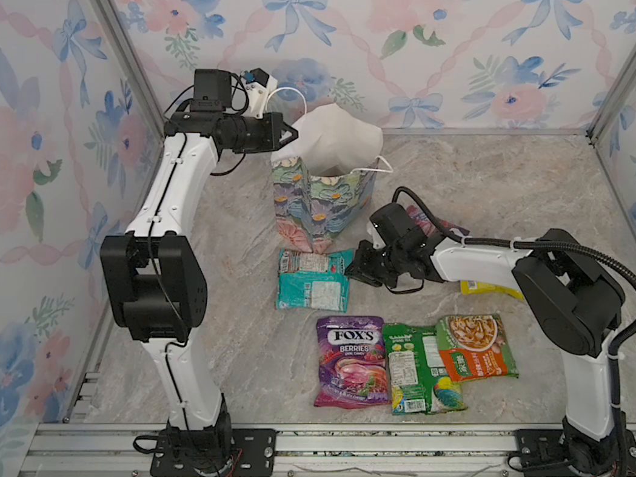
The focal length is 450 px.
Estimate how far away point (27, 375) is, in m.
0.754
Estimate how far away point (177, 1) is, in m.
0.976
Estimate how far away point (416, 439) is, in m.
0.778
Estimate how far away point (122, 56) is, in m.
1.036
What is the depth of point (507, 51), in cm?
107.7
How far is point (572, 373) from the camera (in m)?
0.602
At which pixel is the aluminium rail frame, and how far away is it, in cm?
(319, 473), 74.1 cm
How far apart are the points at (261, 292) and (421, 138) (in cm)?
57.9
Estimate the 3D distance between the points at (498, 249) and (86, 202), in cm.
80.3
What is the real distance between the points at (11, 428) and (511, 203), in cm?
104.9
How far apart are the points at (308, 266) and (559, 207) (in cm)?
61.2
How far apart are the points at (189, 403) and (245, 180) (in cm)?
59.7
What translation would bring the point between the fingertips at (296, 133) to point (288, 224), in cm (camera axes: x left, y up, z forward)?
2.8, -18.8, 9.9
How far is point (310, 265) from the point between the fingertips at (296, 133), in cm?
27.5
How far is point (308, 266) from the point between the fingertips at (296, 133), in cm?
27.6
